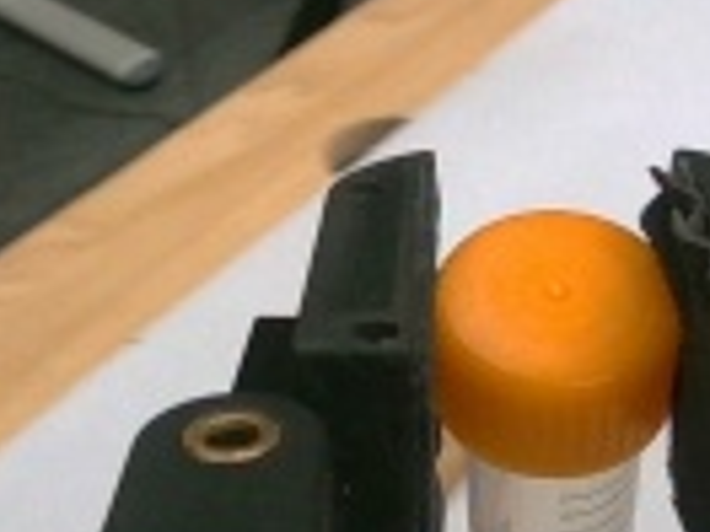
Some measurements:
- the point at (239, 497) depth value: 2.6 inches
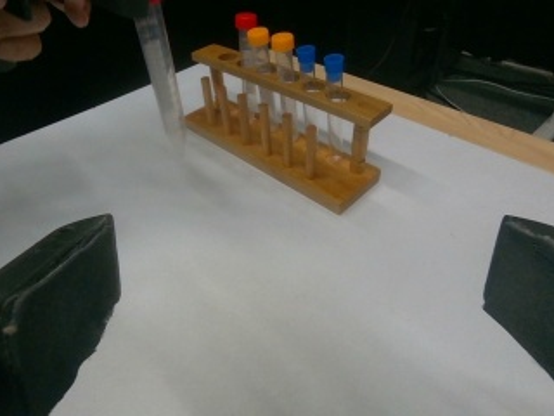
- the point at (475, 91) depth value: 70.2 inches
